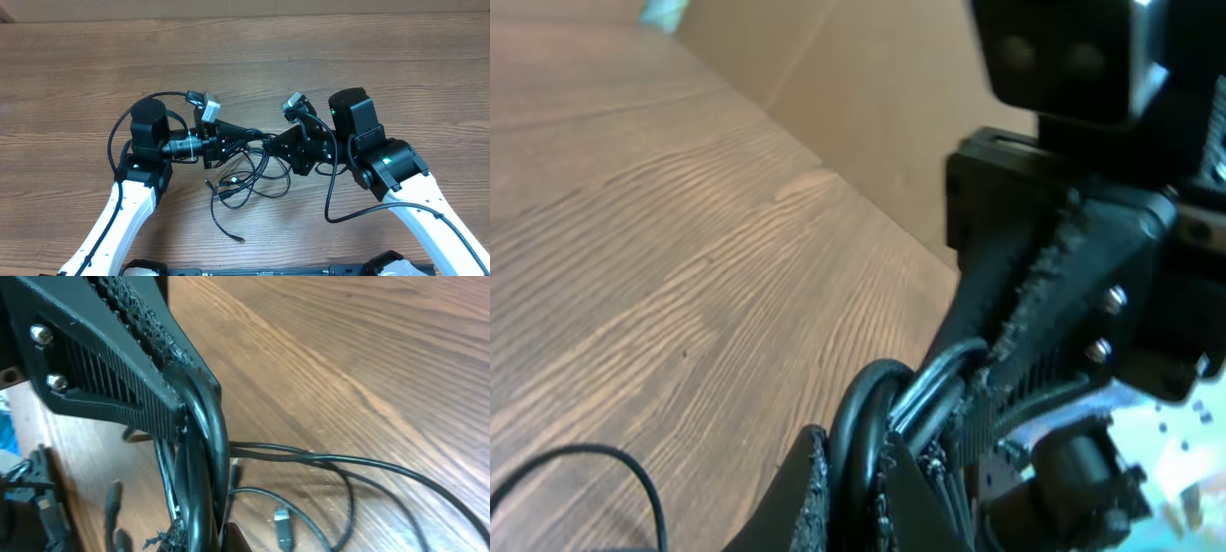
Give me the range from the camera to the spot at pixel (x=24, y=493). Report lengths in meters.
0.450 m
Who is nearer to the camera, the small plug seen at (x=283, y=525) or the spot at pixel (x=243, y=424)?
the small plug seen at (x=283, y=525)
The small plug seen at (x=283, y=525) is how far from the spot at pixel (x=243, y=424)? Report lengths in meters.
0.124 m
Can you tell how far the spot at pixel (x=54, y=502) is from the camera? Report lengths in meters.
0.433 m
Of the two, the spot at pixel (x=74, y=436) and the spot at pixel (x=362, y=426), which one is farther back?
the spot at pixel (x=74, y=436)
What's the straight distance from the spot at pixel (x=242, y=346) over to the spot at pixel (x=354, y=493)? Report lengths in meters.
0.231 m
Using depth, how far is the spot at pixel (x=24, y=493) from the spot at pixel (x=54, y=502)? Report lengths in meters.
0.057 m
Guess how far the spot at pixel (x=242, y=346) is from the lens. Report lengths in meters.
0.452 m
